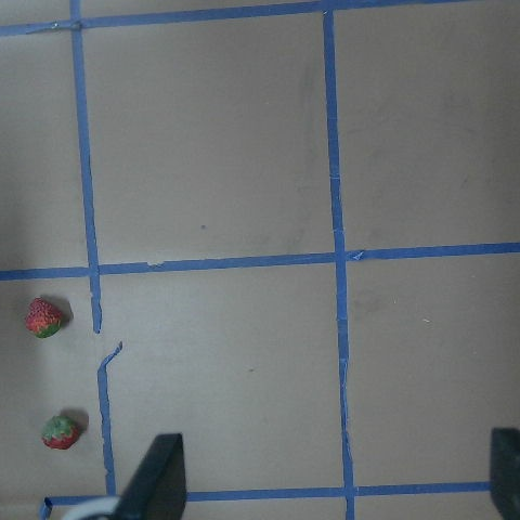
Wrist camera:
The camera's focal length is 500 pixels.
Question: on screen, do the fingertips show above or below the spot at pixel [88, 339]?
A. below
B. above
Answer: A.

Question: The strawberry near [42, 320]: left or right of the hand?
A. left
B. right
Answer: A.

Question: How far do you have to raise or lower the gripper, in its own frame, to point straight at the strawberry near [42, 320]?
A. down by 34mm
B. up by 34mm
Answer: A.

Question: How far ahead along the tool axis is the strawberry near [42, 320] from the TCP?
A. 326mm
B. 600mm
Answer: A.

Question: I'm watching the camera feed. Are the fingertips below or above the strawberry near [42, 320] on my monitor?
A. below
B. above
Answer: A.

